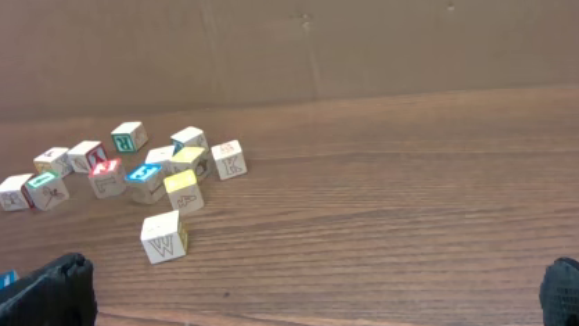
Prompt: what sideways move puts the gripper in line with the whitish wooden cube at (164, 235)? [meters]
Response: About 0.141 meters to the left.

Prompt: Along the gripper's pointing direction, would the whitish wooden cube at (164, 235) lie beyond a 0.54 meters advance? Reply YES or NO.
Response: NO

